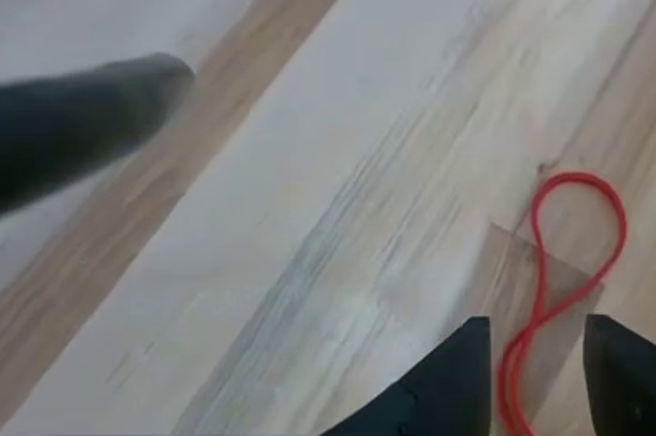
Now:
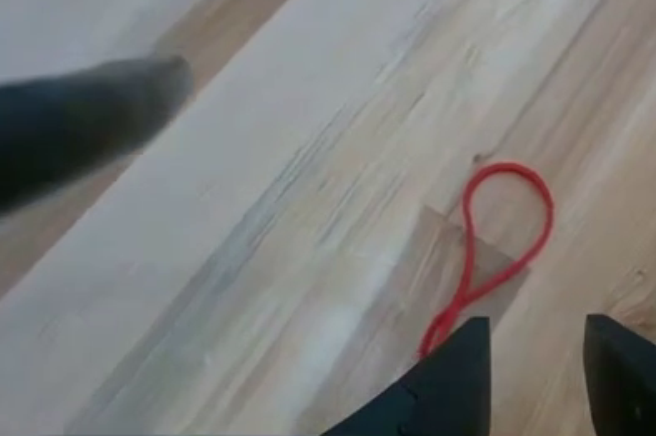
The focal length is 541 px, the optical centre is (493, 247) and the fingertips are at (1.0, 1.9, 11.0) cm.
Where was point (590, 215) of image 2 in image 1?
out of view
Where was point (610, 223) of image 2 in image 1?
out of view
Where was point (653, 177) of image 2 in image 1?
out of view
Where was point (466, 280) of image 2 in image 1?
[540, 298]
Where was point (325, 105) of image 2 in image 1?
[380, 118]
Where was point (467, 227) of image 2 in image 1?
[536, 242]
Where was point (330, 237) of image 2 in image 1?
[396, 258]
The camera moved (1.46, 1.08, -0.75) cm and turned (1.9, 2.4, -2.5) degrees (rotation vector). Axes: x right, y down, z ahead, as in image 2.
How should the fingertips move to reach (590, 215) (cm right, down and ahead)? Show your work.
In image 1: out of view, so can't triangulate
Depth ~ 17.7 cm
Right of the camera = (x - centre x) * depth / focal length = (590 - 493) * 17.7 / 541 = 3.2 cm
Down from the camera = (y - centre y) * depth / focal length = (215 - 247) * 17.7 / 541 = -1.0 cm
From the fingertips = (right, down, depth) - fingertips = (3.2, -1.0, 17.7) - (1.0, 1.9, 11.0) = (2.2, -2.9, 6.7) cm
Between the fingers? no
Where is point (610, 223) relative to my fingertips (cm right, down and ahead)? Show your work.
In image 1: out of view, so can't triangulate
Depth ~ 17.6 cm
Right of the camera = (x - centre x) * depth / focal length = (610 - 493) * 17.6 / 541 = 3.8 cm
Down from the camera = (y - centre y) * depth / focal length = (223 - 247) * 17.6 / 541 = -0.8 cm
From the fingertips = (right, down, depth) - fingertips = (3.8, -0.8, 17.6) - (1.0, 1.9, 11.0) = (2.8, -2.7, 6.6) cm
Between the fingers? no
